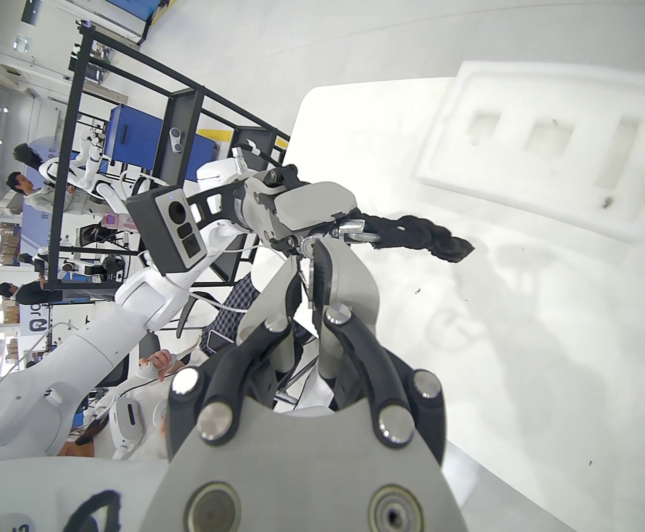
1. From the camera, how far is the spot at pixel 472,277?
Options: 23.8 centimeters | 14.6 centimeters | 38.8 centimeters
38.8 centimeters
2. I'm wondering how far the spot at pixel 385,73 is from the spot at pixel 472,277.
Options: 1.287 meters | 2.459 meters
1.287 meters
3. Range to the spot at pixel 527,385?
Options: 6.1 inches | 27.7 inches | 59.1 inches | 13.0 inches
13.0 inches
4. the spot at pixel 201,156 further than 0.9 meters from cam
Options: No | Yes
Yes
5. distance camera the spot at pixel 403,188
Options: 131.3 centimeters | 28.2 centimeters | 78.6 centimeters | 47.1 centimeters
47.1 centimeters
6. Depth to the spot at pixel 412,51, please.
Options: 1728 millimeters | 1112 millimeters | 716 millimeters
1112 millimeters
